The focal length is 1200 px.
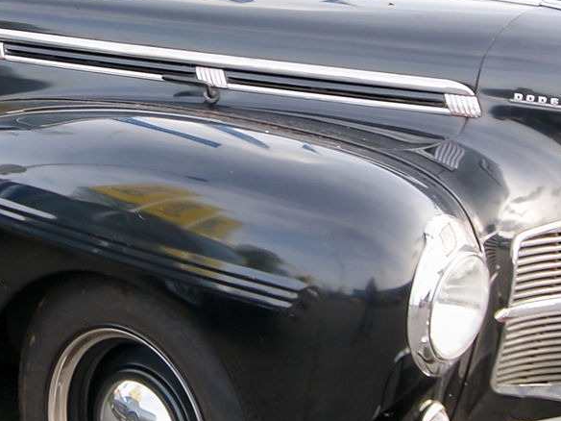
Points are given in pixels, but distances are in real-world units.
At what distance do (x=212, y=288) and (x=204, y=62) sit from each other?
0.78 metres

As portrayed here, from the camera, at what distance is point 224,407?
8.11ft

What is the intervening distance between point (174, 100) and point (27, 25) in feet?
1.66

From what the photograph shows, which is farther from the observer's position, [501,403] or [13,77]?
[13,77]

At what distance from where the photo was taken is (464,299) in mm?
2420

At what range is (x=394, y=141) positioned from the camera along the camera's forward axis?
2.78 meters

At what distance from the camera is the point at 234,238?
2.43 meters

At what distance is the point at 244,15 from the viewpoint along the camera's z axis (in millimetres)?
3044

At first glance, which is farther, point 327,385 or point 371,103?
point 371,103

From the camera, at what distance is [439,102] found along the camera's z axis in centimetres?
282

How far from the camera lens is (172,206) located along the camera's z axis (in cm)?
253

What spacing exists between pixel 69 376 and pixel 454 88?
1109 millimetres

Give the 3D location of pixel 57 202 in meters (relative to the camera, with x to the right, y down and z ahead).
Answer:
(-0.50, -0.02, 2.66)

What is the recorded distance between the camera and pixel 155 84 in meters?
3.03

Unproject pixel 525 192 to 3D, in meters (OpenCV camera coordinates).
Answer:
(0.52, -0.04, 2.67)

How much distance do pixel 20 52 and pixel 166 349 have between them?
1058 mm

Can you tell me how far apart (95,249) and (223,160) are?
0.33 m

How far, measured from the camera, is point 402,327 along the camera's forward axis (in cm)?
234

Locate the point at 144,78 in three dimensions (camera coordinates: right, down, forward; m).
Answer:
(-0.35, -0.34, 3.05)

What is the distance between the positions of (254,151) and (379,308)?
48cm

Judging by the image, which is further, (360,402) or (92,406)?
(92,406)
